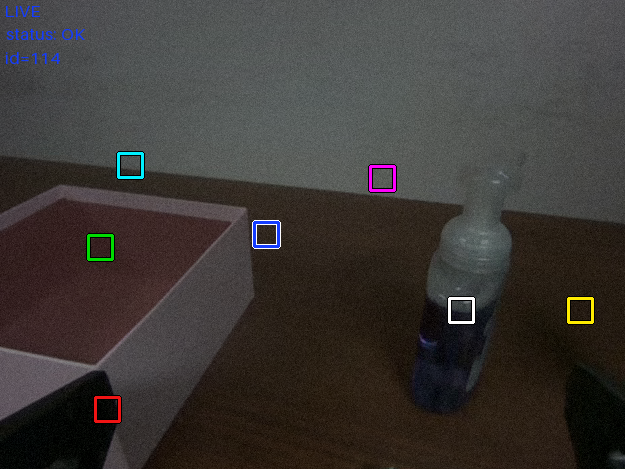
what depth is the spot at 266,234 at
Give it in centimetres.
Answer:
52.6 centimeters.
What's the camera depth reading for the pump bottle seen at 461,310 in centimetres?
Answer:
25.5 centimeters.
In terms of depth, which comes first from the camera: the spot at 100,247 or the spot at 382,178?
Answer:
The spot at 100,247.
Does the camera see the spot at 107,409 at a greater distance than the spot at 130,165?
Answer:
No.
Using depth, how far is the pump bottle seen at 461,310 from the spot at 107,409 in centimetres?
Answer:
20.8 centimeters.
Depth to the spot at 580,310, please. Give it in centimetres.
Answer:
39.5 centimeters.
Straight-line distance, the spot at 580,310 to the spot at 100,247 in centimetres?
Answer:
46.5 centimeters.
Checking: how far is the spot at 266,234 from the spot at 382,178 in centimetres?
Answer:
19.5 centimeters.
